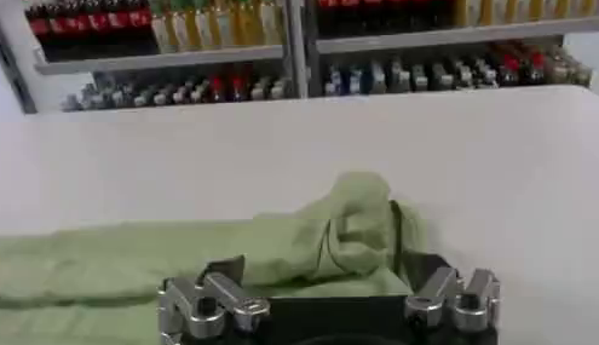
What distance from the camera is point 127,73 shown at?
163.8 centimetres

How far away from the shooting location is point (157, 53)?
4.411ft

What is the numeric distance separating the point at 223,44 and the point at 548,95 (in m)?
1.031

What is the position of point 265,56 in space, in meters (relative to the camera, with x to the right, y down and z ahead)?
(-0.108, -0.373, 1.301)

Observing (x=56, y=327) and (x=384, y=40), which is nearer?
(x=56, y=327)

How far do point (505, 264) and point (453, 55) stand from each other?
1.321m

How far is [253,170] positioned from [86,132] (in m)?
0.314

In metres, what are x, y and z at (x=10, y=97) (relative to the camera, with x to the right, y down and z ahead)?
(-1.543, -0.399, 2.191)

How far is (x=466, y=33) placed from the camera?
1.191 meters

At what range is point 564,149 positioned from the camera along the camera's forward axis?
1.346 ft

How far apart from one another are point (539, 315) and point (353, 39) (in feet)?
3.626

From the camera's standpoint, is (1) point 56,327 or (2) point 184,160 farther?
(2) point 184,160

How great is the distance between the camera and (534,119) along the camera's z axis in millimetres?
481

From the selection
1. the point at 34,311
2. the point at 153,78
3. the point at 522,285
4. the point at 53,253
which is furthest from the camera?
the point at 153,78

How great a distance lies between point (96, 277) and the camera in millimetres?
307

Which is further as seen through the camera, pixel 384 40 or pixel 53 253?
pixel 384 40

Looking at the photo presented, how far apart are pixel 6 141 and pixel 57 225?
1.021 feet

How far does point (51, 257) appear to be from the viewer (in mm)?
342

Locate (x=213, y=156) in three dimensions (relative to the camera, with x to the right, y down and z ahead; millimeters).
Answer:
(-103, -19, 490)

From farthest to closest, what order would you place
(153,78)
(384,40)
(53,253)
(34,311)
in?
(153,78) > (384,40) > (53,253) > (34,311)

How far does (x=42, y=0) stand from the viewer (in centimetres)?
133.9

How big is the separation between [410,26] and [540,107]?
2.695 feet

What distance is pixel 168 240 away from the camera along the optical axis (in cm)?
34.3
